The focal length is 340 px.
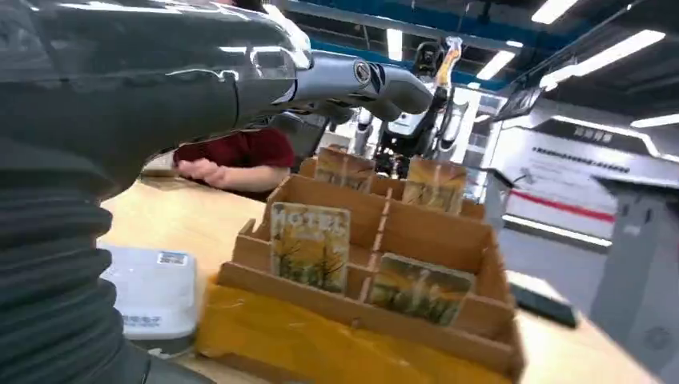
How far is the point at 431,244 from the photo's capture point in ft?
1.042

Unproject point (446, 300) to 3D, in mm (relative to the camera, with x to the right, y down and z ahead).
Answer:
(60, 63, 203)

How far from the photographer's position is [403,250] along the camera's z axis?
1.062 ft

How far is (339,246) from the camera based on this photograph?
230 mm

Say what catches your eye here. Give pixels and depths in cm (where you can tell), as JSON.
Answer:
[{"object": "sensor", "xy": [153, 289]}, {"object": "tray", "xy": [417, 241], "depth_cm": 31.9}]

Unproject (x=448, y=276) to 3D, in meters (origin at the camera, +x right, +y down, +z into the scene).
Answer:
(0.058, 0.047, 0.194)

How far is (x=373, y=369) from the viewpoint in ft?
0.687

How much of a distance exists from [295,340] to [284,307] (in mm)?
22

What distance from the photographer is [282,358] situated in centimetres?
22.1

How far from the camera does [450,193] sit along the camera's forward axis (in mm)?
322

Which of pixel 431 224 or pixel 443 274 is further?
pixel 431 224

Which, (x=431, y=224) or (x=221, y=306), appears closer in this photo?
(x=221, y=306)

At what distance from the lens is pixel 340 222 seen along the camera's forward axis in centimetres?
22.4

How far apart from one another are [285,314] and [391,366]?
73 mm

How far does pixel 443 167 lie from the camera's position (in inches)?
12.75

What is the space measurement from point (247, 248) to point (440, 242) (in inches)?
6.81
